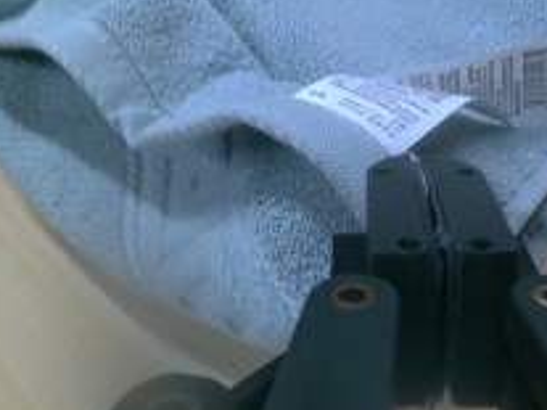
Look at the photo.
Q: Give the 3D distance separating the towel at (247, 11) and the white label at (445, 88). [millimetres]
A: about 115 mm
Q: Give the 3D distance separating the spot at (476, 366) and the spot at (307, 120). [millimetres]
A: about 76 mm
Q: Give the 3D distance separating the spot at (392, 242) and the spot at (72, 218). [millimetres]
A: about 146 mm
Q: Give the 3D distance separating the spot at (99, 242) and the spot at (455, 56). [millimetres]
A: about 134 mm
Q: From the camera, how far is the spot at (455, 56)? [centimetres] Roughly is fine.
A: about 19 cm
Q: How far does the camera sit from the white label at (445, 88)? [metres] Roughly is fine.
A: about 0.17 m
